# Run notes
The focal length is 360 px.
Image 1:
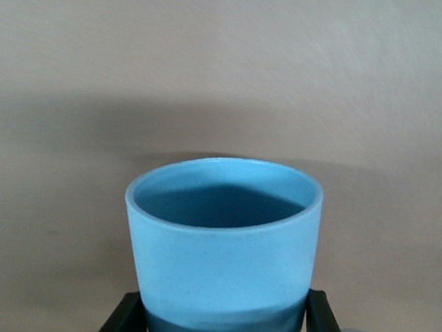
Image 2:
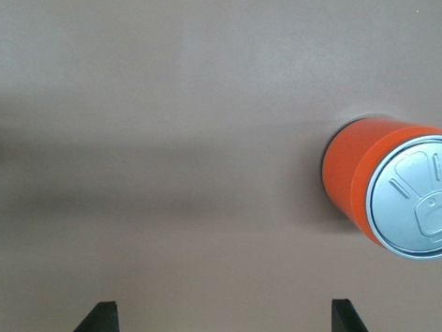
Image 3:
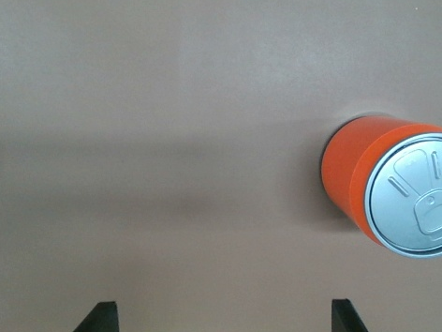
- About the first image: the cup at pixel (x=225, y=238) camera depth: 112 millimeters
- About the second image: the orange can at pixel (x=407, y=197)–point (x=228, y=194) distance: 313 millimeters
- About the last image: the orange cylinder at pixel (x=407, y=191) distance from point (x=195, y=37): 406 millimeters
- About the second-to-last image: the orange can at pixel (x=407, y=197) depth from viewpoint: 433 millimeters
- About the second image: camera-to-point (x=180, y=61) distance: 617 millimeters
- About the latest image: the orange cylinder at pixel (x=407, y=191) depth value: 431 millimeters
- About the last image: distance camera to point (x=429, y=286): 674 millimeters
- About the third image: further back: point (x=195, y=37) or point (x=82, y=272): point (x=82, y=272)
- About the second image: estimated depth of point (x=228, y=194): 658 millimeters
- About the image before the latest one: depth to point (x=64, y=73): 631 millimeters
